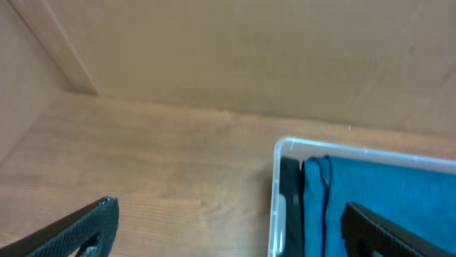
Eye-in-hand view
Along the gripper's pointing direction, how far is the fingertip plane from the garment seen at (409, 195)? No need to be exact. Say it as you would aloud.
twenty centimetres
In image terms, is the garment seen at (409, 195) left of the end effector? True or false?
false
